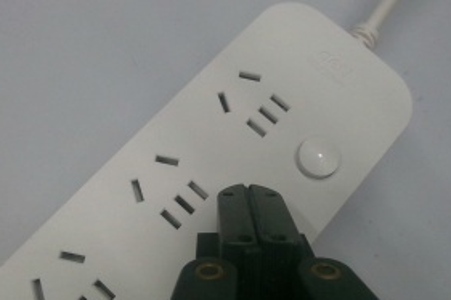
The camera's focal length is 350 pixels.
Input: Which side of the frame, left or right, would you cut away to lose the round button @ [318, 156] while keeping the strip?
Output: right
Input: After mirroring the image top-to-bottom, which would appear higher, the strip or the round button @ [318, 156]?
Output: the strip
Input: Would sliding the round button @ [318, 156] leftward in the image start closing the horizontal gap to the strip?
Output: yes
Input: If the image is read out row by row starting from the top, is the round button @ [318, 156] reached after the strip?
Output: no
